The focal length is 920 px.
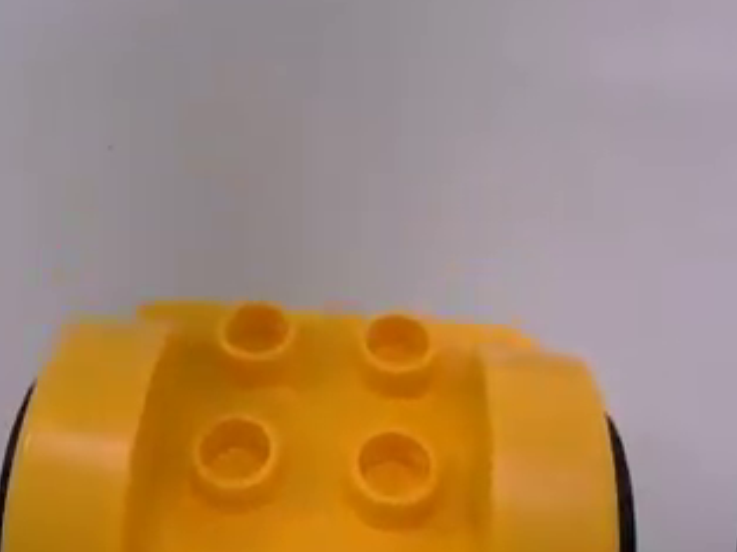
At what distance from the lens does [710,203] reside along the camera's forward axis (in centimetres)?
16.5

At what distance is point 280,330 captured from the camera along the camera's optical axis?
10.9 cm

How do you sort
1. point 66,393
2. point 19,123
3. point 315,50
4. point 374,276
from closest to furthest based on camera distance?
point 66,393 → point 374,276 → point 19,123 → point 315,50

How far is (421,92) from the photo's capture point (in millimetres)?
185

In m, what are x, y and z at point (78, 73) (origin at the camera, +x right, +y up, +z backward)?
(-0.061, 0.042, -0.185)

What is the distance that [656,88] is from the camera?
19.0 centimetres

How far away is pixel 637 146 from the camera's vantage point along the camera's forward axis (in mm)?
175

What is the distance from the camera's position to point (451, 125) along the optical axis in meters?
0.18

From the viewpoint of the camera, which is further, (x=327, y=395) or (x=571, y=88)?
(x=571, y=88)

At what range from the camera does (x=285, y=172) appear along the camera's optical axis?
0.544 feet

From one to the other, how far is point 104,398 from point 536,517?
42 mm

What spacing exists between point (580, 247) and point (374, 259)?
34 mm

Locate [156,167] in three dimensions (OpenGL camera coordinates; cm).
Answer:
(-3.9, 2.0, -16.5)

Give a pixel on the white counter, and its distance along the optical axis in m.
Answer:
(240,81), 0.186 m

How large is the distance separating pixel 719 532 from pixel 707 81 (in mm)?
105

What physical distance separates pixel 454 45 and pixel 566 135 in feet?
0.12

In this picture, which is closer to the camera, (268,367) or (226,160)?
(268,367)

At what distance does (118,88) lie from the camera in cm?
18.2
